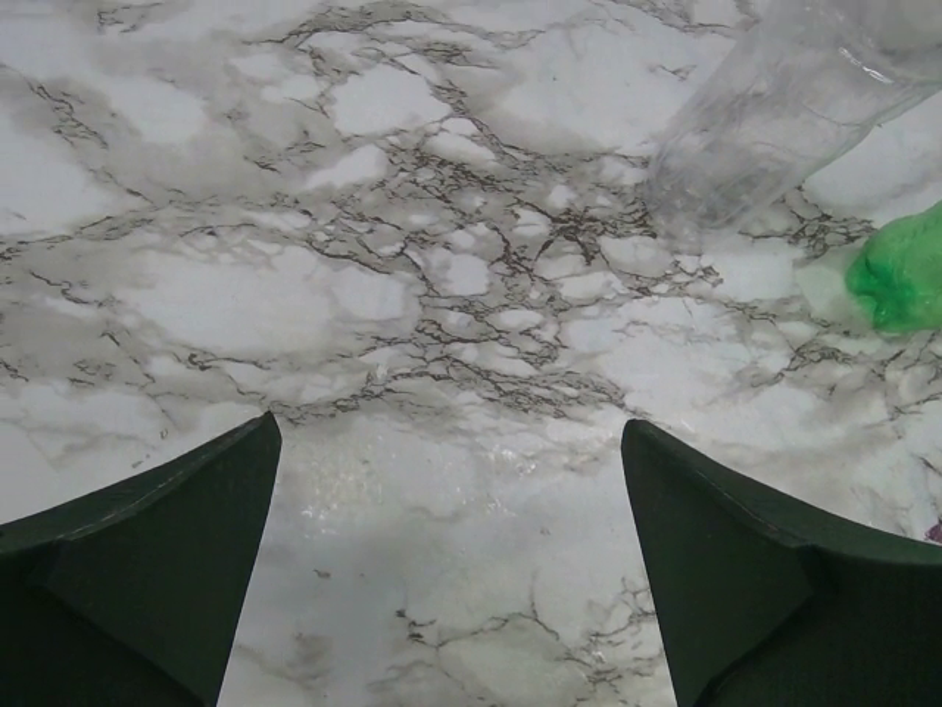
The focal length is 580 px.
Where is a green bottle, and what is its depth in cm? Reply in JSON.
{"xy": [894, 279], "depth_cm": 28.9}
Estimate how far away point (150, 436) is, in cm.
21.7
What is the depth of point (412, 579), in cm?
22.4
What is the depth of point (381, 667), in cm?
21.2
